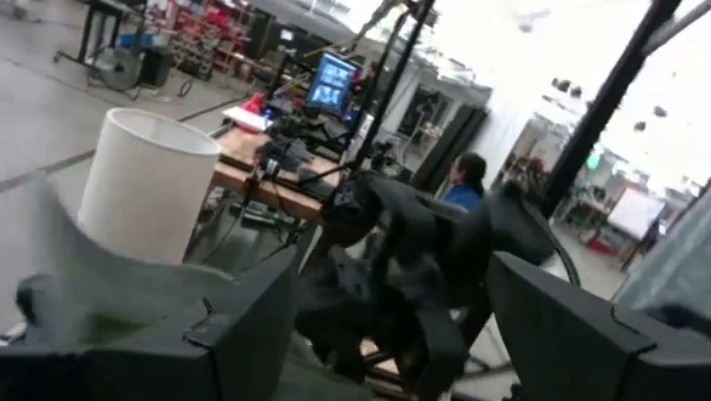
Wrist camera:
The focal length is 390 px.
### Seen from the camera, which is farther off, pixel <273, 43> or pixel <451, 351>? Reply in plain English.
Pixel <273, 43> is further away.

### What is the depth value of pixel <16, 165>? Reply in plain English.
Depth: 2.81 meters.

### Pixel <508, 148> from pixel <451, 351>, distance? Reply in plain English.
It's about 4.98 meters.

### So how far away from us is pixel <508, 148> in this picture? Reply in plain English.
4.85 meters or so.

### Work out which of pixel <518, 269> and pixel <485, 18> is closer to the camera. Reply in plain English.
Should be pixel <518, 269>.

### What's the camera depth reading for pixel <233, 113>? Reply in plain English.
That's 2.43 meters.

